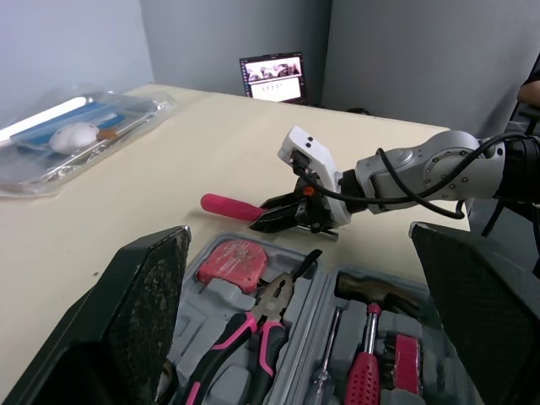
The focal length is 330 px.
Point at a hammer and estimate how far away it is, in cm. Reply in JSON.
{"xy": [366, 290], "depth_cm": 29.5}
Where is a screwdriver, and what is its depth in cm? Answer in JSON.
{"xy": [321, 388], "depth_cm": 22.9}
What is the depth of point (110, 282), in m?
0.065
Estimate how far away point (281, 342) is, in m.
0.253
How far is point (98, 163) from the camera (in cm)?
52.6
